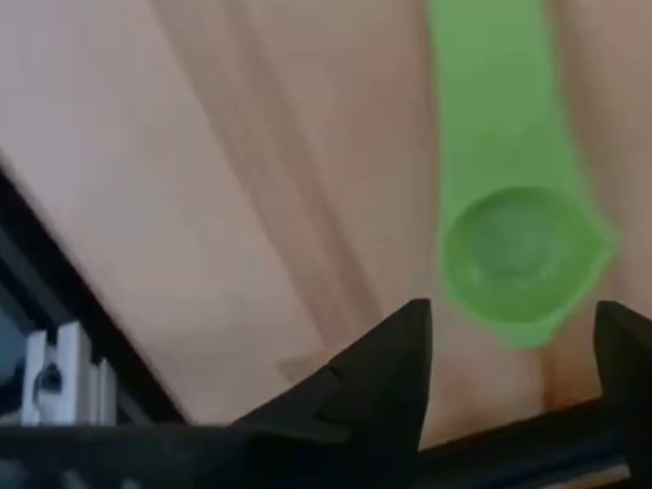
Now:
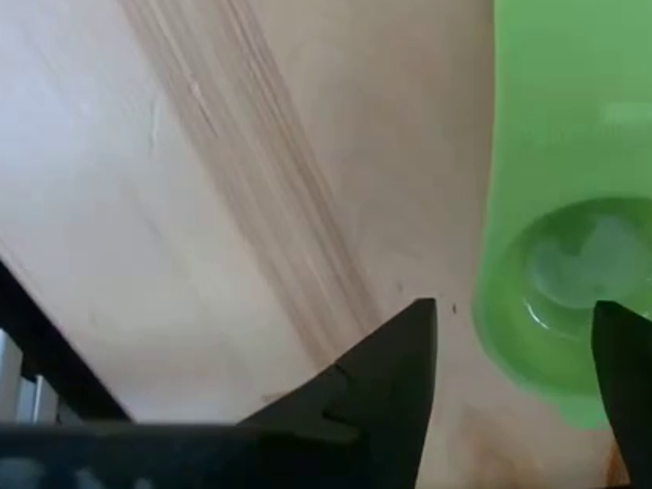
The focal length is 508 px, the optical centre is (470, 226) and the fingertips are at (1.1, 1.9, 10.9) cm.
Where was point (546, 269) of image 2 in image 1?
[480, 244]
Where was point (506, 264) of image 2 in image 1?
[452, 241]
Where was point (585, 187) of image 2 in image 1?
[498, 187]
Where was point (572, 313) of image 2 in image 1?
[501, 273]
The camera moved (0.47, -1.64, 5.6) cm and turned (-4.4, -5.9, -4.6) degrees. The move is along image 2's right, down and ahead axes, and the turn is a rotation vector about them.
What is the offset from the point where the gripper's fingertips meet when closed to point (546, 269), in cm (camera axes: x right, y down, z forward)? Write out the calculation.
Match in image 1: (480, 244)
Lens distortion: small
Corrected for the turn = (480, 244) rotated by (4.4, 5.9, 4.6) degrees = (533, 208)
Disparity in y = 208 - 269 = -61 px
Pixels from centre = 208 - 226 = -18 px
Depth = (focal length × move down - pixels from centre × move ahead) / disparity = (508 × (-1.64) - (-18) × 5.6) / (-61) = (-833.12 - (-100.8)) / (-61) = -732.32 / (-61) = 12.0 cm
Right of the camera = (x - centre x) × depth / focal length = (546 - 470) × 12.0 / 508 = 1.8 cm
Down from the camera = (y - centre y) × depth / focal length = (269 - 226) × 12.0 / 508 = 1.0 cm
Offset = (right, down, depth) - fingertips = (1.8, 1.0, 12.0) - (1.1, 1.9, 10.9) = (0.7, -0.9, 1.1) cm
Between the fingers? maybe
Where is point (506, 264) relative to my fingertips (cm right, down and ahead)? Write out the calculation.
Match in image 1: (452, 241)
Lens distortion: small
Corrected for the turn = (452, 241) rotated by (4.4, 5.9, 4.6) degrees = (505, 203)
Disparity in y = 203 - 264 = -61 px
Pixels from centre = 203 - 226 = -23 px
Depth = (focal length × move down - pixels from centre × move ahead) / disparity = (508 × (-1.64) - (-23) × 5.6) / (-61) = (-833.12 - (-128.8)) / (-61) = -704.32 / (-61) = 11.5 cm
Right of the camera = (x - centre x) × depth / focal length = (506 - 470) × 11.5 / 508 = 0.8 cm
Down from the camera = (y - centre y) × depth / focal length = (264 - 226) × 11.5 / 508 = 0.9 cm
Offset = (right, down, depth) - fingertips = (0.8, 0.9, 11.5) - (1.1, 1.9, 10.9) = (-0.3, -1.0, 0.6) cm
Between the fingers? maybe
